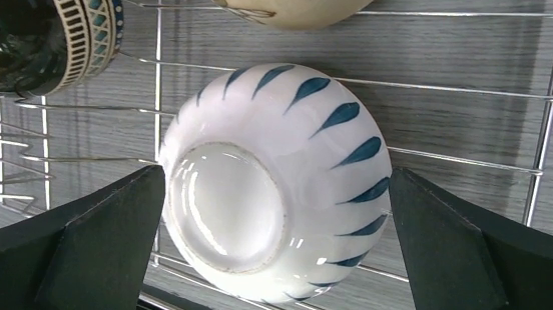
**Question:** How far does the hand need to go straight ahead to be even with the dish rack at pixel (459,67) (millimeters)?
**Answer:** 59 mm

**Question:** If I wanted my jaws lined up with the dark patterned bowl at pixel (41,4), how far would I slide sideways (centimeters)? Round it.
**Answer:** Left: 10 cm

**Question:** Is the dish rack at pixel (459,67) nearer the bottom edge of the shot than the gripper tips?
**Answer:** No

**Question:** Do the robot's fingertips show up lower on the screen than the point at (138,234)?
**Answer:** No

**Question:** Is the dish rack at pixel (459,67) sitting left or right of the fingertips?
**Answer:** Right

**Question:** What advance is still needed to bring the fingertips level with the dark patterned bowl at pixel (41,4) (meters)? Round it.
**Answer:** 0.07 m

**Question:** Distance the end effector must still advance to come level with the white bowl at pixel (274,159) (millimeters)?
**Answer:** 6 mm

